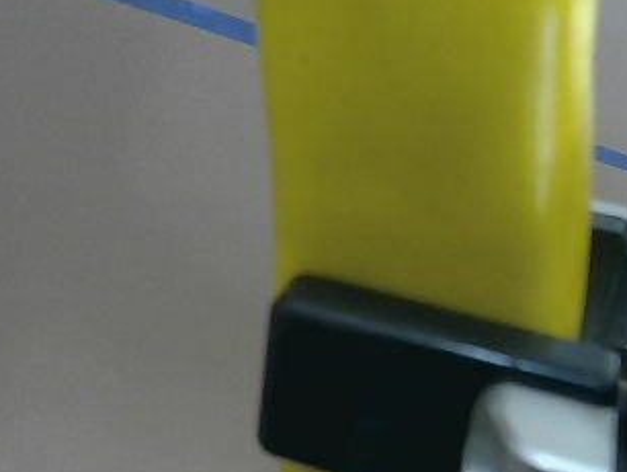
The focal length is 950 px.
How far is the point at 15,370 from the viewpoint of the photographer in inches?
15.20

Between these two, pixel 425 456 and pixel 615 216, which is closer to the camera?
pixel 425 456

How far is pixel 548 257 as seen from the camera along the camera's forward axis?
109 mm

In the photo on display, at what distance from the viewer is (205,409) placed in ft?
1.460

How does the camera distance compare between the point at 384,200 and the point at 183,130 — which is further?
the point at 183,130

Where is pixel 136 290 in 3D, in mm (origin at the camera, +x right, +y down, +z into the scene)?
(-78, 24, 419)

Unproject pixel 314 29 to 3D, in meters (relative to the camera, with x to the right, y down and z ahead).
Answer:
(0.000, -0.022, 0.105)

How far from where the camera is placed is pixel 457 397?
0.335 feet

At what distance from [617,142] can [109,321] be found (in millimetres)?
385

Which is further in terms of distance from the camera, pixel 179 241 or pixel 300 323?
pixel 179 241

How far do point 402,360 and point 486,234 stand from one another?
0.017m

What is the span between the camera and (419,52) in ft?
0.337

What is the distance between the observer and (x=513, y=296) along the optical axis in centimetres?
10.9

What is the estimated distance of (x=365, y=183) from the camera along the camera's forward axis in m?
0.108

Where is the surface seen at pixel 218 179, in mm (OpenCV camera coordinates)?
(-44, -26, 442)

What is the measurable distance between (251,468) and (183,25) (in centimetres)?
21.2

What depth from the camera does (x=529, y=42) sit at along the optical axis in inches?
4.05

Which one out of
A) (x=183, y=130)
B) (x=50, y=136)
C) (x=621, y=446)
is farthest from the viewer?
(x=183, y=130)

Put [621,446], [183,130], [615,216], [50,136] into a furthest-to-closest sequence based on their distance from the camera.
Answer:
1. [183,130]
2. [50,136]
3. [615,216]
4. [621,446]

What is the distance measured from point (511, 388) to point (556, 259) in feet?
0.058

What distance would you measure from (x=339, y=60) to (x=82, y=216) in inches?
12.28

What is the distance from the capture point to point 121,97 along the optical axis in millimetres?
409

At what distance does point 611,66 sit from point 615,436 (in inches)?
22.61
